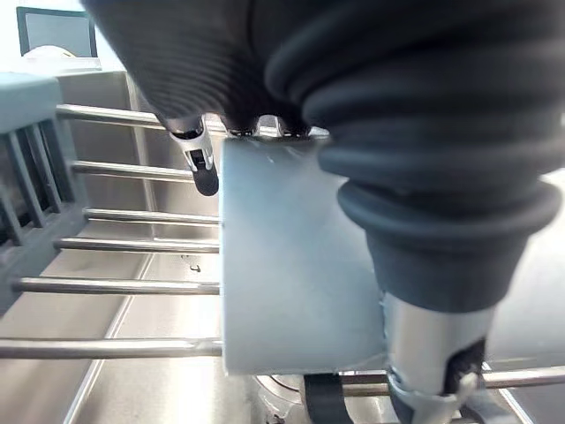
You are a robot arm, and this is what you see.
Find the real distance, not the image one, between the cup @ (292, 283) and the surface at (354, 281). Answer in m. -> I get 0.018 m.
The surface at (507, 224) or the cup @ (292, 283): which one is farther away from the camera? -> The more distant is the cup @ (292, 283).
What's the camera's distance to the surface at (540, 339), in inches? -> 3.3 in from the camera.
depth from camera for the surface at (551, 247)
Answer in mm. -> That's 80 mm.
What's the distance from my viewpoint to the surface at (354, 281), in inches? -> It's 3.1 in away.
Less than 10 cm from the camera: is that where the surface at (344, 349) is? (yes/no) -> yes
